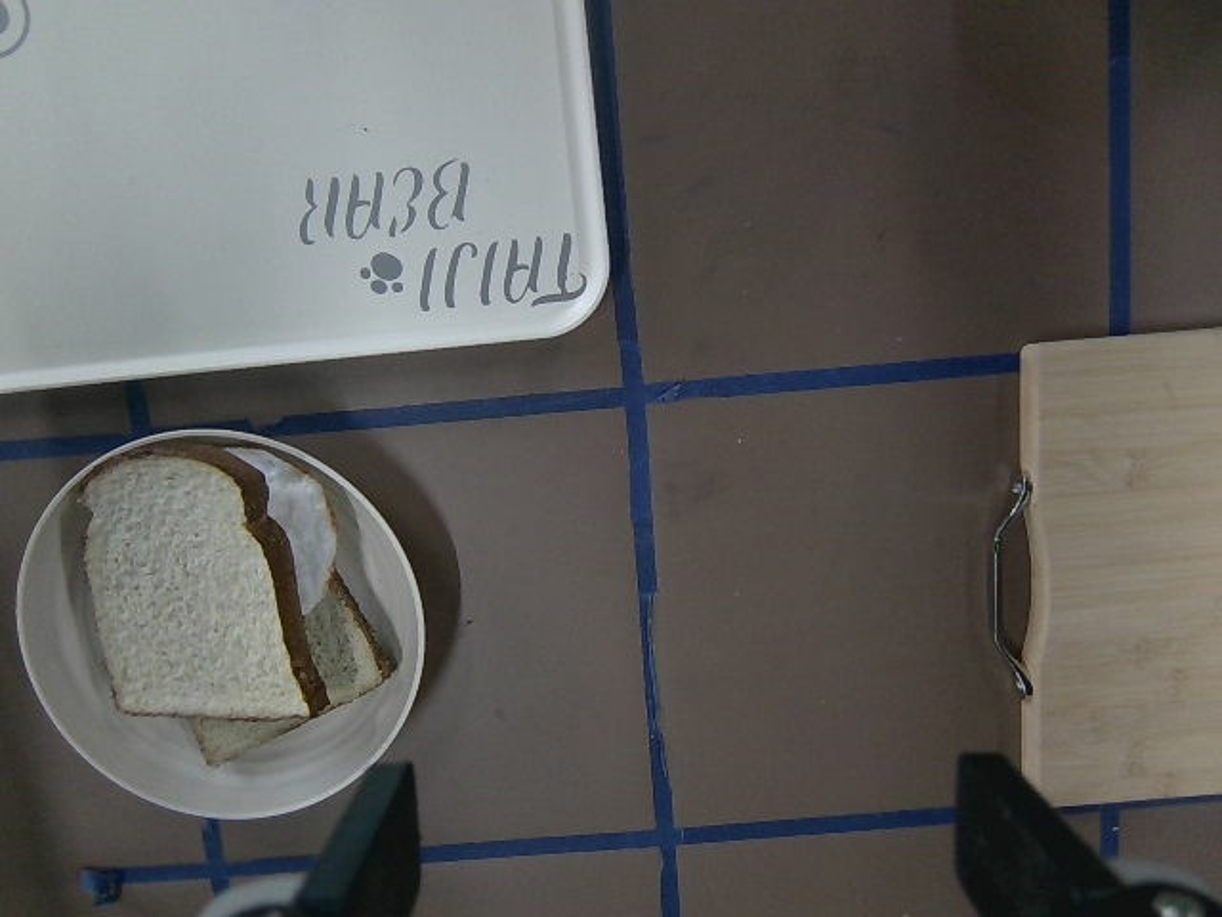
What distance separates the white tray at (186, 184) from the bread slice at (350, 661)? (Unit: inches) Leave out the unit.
9.5
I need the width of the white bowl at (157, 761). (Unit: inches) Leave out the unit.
7.9
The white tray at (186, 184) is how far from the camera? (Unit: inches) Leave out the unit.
16.3
